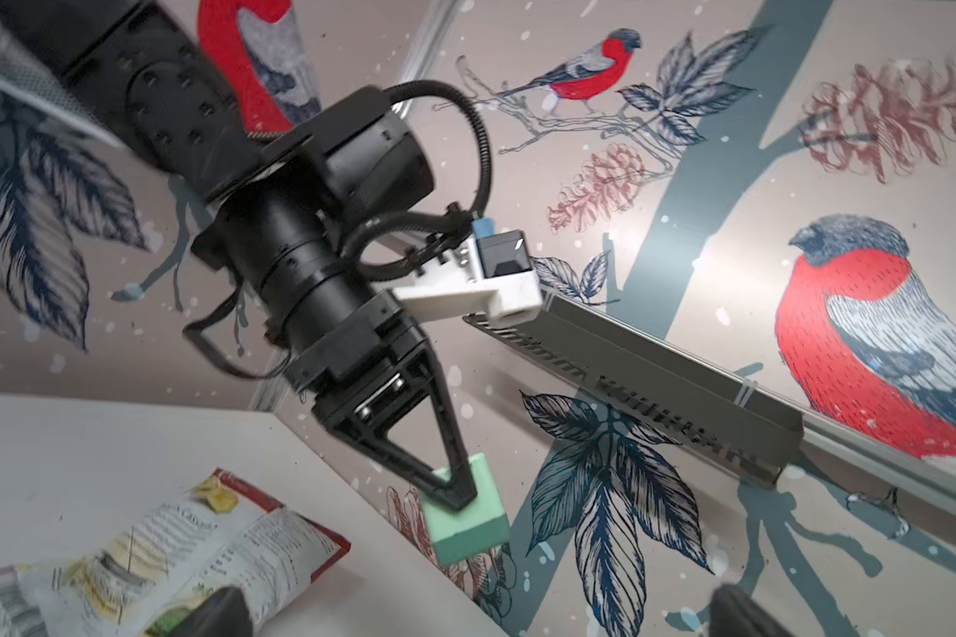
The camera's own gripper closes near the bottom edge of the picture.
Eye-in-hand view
Question: The gripper tips — how far from the plug located at (466, 522), in m? Tell me briefly.
Answer: Estimated at 0.143 metres.

